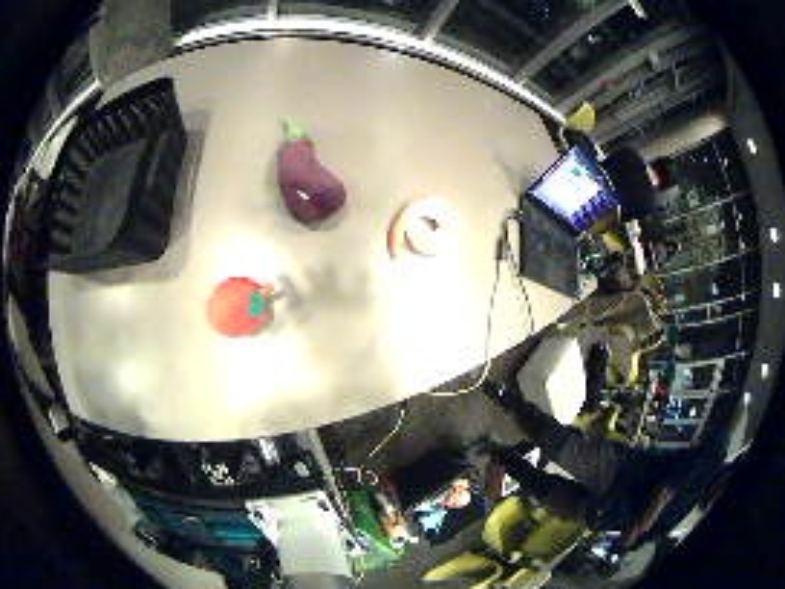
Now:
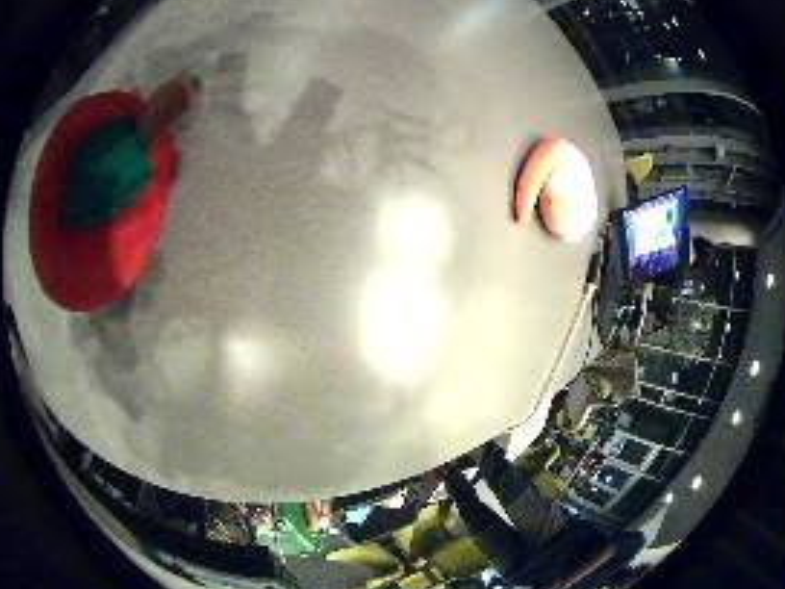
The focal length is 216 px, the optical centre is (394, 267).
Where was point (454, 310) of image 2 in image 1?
[373, 306]
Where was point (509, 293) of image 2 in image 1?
[406, 291]
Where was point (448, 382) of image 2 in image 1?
[385, 339]
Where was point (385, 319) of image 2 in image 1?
[343, 316]
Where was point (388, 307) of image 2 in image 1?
[343, 312]
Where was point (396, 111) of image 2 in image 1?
[324, 243]
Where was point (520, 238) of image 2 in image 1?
[404, 264]
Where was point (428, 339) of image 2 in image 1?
[365, 320]
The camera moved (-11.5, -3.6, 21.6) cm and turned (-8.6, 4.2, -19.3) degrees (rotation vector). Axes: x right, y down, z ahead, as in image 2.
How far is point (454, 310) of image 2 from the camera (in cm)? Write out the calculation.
In image 1: (373, 306)
Lens distortion: small
Corrected for the turn = (373, 306) rotated by (8.6, -4.2, 19.3) degrees = (351, 262)
Shift in x = 351 − 454 = -103 px
Pixels from centre = 351 − 394 = -43 px
Depth = (focal length × move right − pixels from centre × move ahead) / shift = (216 × (-11.5) − (-43) × 21.6) / (-103) = (-2484 − (-928.8)) / (-103) = -1555.2 / (-103) = 15.1 cm
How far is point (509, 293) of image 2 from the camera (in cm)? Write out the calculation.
In image 1: (406, 291)
Lens distortion: too large to triangulate
Estimated depth ≈ 17.7 cm
